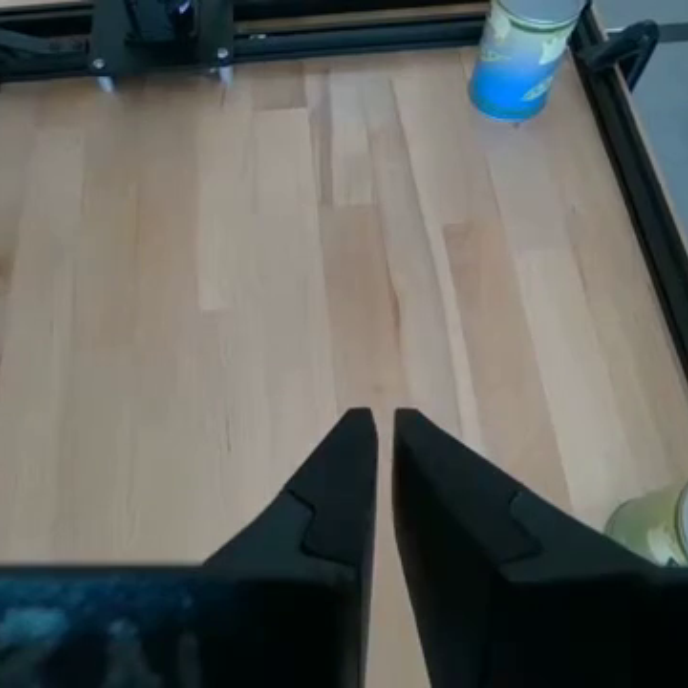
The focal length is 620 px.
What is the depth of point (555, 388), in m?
0.422
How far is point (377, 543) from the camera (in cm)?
38.3
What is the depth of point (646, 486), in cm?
39.4
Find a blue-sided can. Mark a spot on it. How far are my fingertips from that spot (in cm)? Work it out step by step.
Where the fingertips would meet: at (383, 446), depth ≈ 10.9 cm
Blue-sided can: at (526, 75), depth ≈ 47.7 cm
Forward = object depth - fingertip depth = 47.7 - 10.9 = 36.8 cm
Right of the fingertips ≈ 14.7 cm
Down from the fingertips ≈ -22.5 cm
Distance = sqrt(forward^2 + right^2 + down^2) = sqrt(36.8^2 + 14.7^2 + (-22.5)^2) = 45.6 cm
